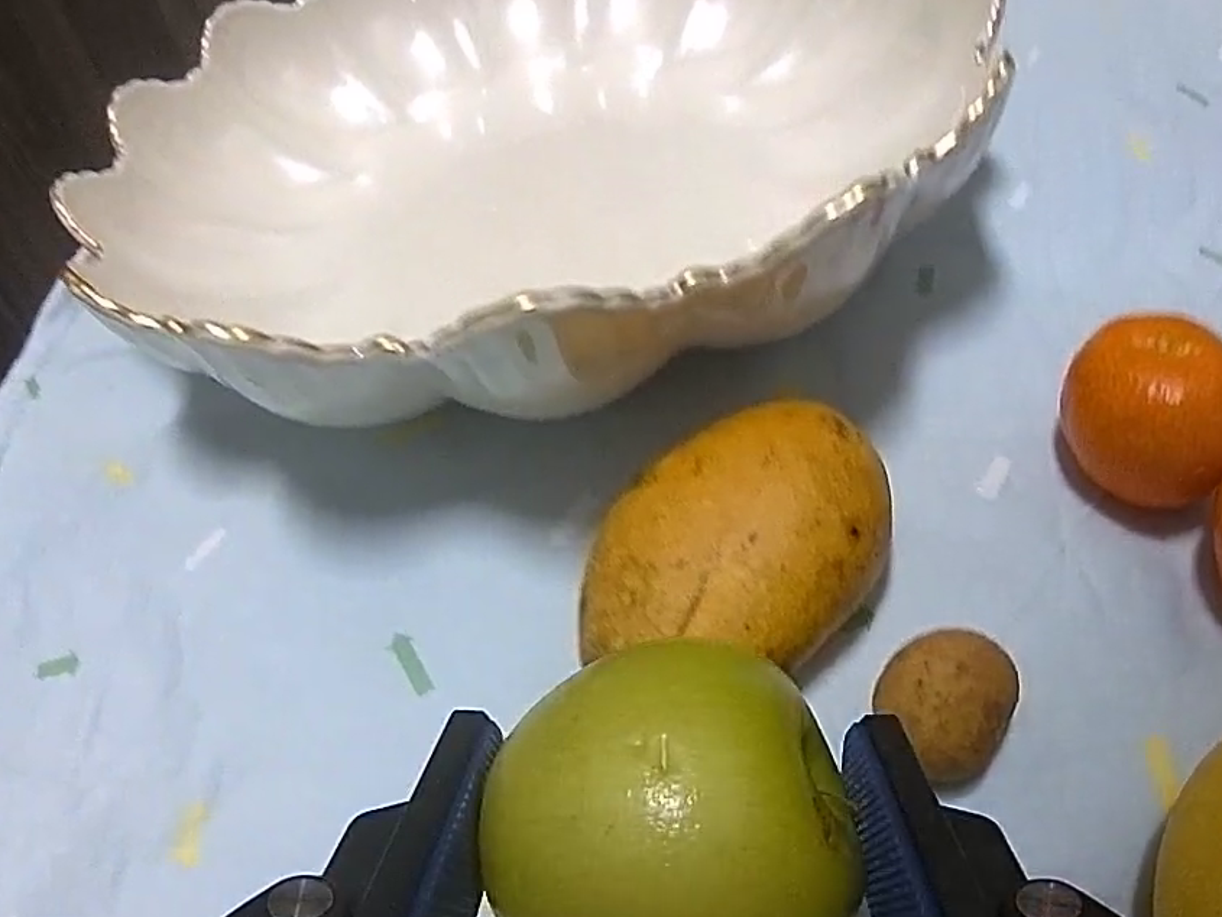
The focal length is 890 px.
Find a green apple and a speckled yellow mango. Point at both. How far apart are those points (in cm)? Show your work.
Green apple: pixel (670, 861), depth ~ 8.5 cm
Speckled yellow mango: pixel (758, 534), depth ~ 15.5 cm
Offset in the image plane ~ 3.4 cm
Depth offset = 15.5 - 8.5 = 7.0 cm
Distance = sqrt(offset in the image plane**2 + depth offset**2) = sqrt(3.4**2 + 7.0**2) = 7.8 cm
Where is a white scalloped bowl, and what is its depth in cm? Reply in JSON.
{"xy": [534, 155], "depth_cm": 28.8}
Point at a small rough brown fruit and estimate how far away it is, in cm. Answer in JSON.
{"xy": [952, 684], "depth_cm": 14.2}
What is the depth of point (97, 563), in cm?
20.5
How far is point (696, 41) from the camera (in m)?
0.31
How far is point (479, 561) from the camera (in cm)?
19.6
